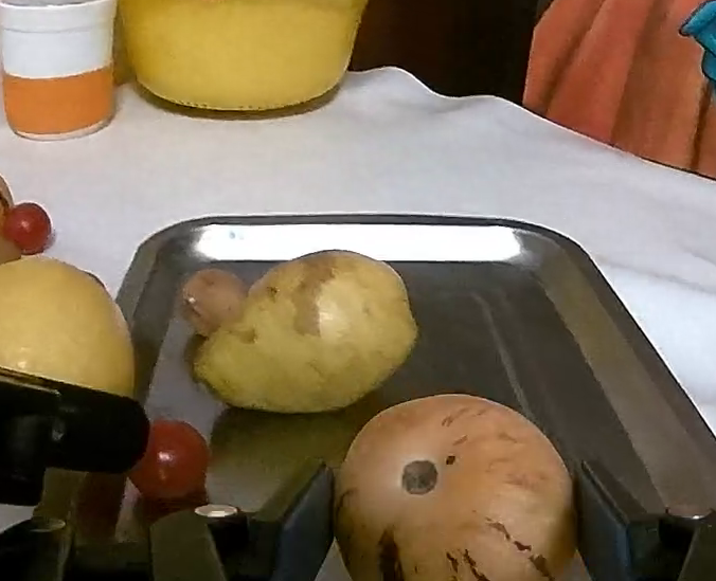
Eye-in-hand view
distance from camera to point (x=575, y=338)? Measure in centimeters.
31.4 cm.
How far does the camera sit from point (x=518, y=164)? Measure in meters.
0.520 m.
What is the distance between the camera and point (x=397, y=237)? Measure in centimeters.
37.6 cm.
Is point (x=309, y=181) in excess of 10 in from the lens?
Yes.
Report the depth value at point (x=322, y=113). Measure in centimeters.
57.9 cm.
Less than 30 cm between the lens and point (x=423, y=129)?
No.
